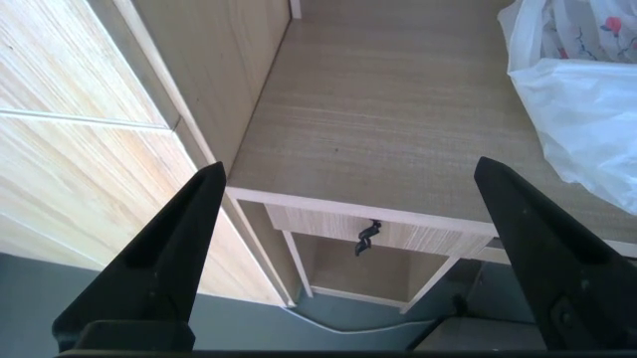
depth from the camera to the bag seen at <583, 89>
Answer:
28.5 centimetres
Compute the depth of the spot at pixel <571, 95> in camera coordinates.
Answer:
29.1 centimetres
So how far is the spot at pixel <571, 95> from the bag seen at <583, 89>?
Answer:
0.9 centimetres
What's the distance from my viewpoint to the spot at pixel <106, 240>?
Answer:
55.5 centimetres
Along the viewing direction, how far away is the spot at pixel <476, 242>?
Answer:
39.3 centimetres
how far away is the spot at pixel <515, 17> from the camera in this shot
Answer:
36.4 centimetres
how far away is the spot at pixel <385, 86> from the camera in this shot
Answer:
42.5 centimetres
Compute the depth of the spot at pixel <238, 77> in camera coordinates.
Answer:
34.9 centimetres
